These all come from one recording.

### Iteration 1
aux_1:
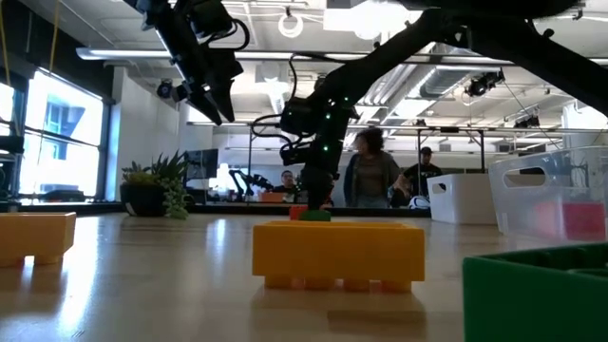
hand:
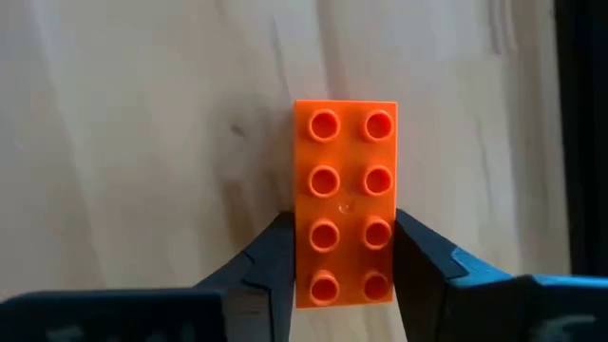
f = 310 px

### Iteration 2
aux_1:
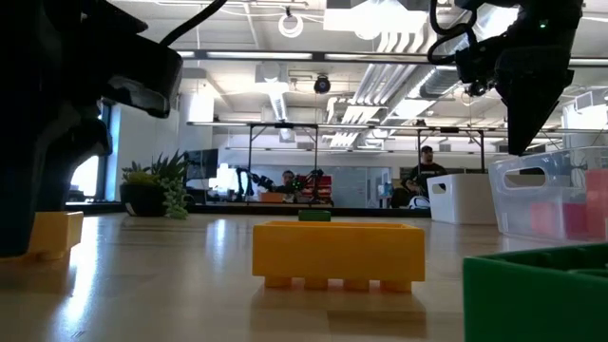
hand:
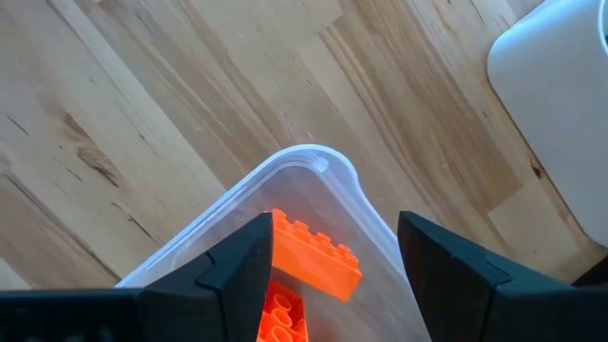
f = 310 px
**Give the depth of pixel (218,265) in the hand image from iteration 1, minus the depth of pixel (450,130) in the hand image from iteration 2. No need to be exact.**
-98 millimetres

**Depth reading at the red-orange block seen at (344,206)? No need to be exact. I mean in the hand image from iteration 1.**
92 millimetres

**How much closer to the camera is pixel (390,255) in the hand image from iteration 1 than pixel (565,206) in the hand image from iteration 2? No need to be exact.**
140 millimetres

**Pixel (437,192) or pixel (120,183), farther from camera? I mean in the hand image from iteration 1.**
Pixel (437,192)

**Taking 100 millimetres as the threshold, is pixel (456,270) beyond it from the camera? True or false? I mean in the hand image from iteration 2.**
False

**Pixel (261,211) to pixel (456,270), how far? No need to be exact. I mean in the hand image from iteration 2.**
148 millimetres

